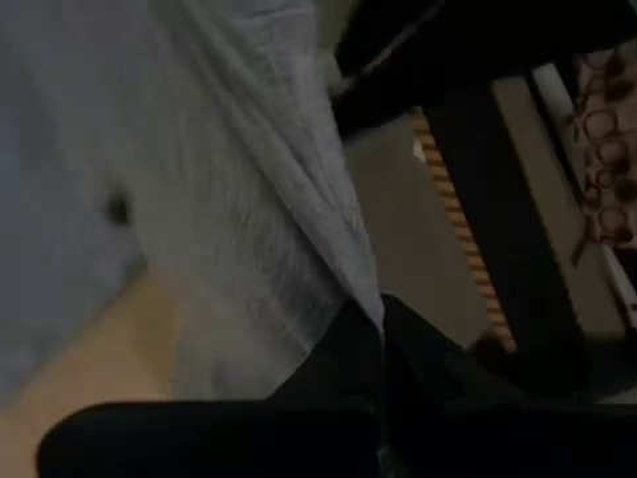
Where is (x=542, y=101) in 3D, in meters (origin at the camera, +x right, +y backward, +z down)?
(1.012, -1.880, -0.621)

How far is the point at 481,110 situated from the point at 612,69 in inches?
20.12

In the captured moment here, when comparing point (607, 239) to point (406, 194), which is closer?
point (406, 194)

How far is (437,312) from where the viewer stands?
1570 mm

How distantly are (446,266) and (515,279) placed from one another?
380 millimetres

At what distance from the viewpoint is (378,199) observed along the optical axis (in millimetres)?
1474

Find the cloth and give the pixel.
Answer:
(260, 226)

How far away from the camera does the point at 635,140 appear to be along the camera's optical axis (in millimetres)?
1679

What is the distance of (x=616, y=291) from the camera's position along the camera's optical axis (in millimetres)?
2083

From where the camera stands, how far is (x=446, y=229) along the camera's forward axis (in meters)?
1.61

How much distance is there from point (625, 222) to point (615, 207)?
0.257ft

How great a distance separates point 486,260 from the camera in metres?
1.68

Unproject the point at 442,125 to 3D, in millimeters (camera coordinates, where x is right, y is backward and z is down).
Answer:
(475, -1613, -432)

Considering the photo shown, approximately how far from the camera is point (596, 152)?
182.9 centimetres

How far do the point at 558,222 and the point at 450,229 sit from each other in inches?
26.12

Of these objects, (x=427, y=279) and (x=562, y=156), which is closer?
(x=427, y=279)

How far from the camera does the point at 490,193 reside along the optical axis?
1.71 metres

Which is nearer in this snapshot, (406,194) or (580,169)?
(406,194)
